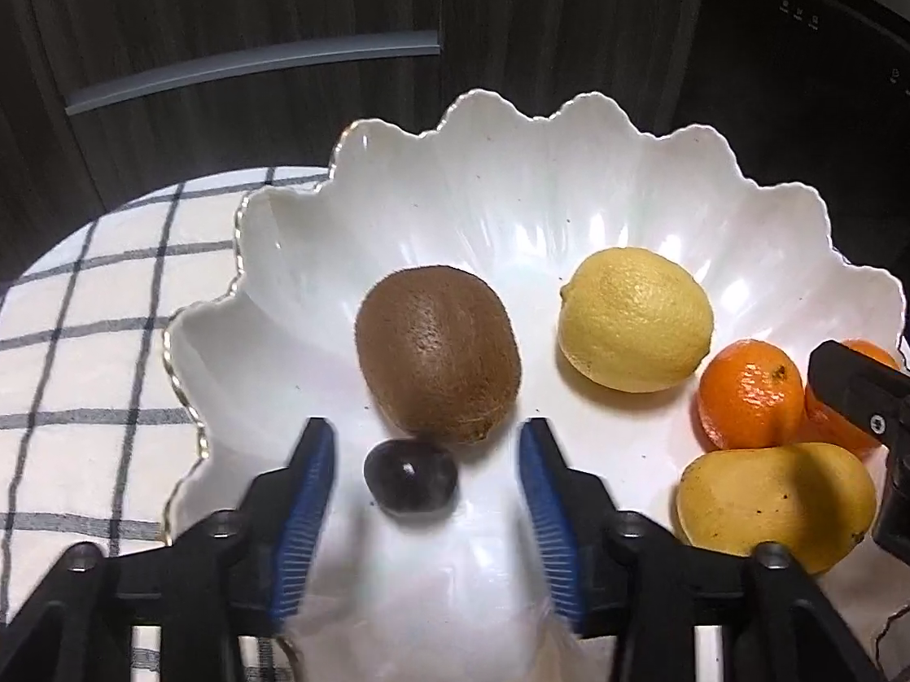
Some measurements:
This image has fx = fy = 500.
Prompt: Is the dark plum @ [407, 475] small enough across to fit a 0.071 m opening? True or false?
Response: true

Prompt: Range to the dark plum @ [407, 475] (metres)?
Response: Close to 0.143 m.

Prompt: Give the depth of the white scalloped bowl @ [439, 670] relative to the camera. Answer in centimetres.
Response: 11.6 cm from the camera.

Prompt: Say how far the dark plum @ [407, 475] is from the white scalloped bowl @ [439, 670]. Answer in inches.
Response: I get 2.4 in.

